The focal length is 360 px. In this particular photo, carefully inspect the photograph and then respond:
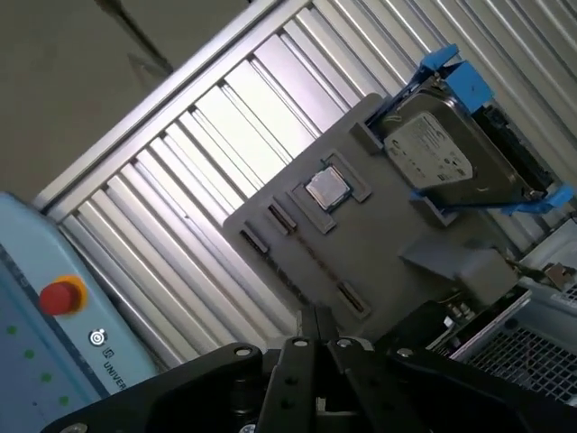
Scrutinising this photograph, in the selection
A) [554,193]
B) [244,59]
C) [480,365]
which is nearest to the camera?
[554,193]

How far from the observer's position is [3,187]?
108.3 centimetres

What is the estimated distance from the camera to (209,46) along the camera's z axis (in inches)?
13.88

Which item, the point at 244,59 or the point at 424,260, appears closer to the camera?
the point at 424,260

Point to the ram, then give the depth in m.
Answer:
(303, 273), 0.359 m

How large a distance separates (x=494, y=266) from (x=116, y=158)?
1.127 feet

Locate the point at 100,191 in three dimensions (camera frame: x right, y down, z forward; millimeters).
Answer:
(-191, -29, 359)

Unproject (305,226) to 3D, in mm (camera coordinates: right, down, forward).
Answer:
(16, 6, 356)

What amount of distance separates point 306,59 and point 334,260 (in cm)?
20.4

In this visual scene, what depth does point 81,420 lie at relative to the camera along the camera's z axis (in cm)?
7.5

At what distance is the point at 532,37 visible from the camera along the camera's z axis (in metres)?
0.361

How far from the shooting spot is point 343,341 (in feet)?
0.401

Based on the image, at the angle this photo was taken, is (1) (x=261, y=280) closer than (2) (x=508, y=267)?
No

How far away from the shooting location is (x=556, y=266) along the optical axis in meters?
0.243

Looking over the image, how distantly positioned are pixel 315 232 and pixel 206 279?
122 mm

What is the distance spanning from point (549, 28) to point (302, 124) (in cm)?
27.2

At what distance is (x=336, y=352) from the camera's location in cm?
11.1

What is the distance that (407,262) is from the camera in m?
0.361
